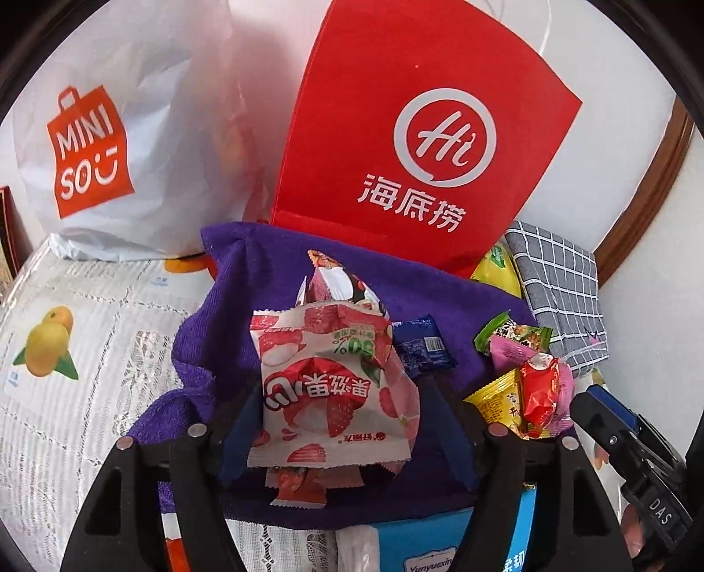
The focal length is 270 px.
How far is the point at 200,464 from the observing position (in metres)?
0.057

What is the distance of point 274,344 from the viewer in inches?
4.47

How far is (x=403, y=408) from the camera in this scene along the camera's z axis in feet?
0.430

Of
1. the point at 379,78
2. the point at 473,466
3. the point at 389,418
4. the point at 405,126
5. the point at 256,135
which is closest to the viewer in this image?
the point at 473,466

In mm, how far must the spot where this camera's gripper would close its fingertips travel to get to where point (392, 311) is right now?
121

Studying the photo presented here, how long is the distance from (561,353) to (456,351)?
0.161 m

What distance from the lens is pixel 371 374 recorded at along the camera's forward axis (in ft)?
0.358

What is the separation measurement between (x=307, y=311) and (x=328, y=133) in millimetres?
128

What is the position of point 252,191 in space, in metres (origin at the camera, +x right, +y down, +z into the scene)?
(-0.086, -0.104, 0.219)

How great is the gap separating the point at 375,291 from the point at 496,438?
0.616 ft

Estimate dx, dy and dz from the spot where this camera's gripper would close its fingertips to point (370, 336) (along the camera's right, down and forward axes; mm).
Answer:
(11, -21, -6)

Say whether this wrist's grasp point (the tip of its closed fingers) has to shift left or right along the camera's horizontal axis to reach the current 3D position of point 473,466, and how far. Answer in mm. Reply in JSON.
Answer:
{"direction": "right", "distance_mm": 37}

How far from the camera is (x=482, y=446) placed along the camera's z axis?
6.6cm

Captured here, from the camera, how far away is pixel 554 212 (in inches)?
13.77

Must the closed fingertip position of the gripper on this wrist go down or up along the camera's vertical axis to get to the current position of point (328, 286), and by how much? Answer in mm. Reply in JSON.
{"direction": "up", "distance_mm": 45}

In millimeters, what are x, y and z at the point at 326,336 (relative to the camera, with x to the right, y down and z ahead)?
(-9, 13, 117)

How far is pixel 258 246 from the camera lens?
0.666 ft

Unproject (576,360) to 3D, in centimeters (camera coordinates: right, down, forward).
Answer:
(31.2, 7.4, 26.4)

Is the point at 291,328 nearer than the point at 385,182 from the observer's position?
Yes

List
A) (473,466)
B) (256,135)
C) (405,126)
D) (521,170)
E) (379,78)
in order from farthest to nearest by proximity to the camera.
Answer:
1. (256,135)
2. (521,170)
3. (405,126)
4. (379,78)
5. (473,466)

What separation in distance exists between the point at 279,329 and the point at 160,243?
5.80 inches

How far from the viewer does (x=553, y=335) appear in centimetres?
25.9

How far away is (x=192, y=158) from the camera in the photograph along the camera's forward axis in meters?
0.138

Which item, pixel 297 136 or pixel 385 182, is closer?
pixel 297 136

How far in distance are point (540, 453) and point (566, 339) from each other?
313 millimetres

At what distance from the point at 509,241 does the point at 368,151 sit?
0.813 feet

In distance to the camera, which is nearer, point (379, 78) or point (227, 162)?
point (379, 78)
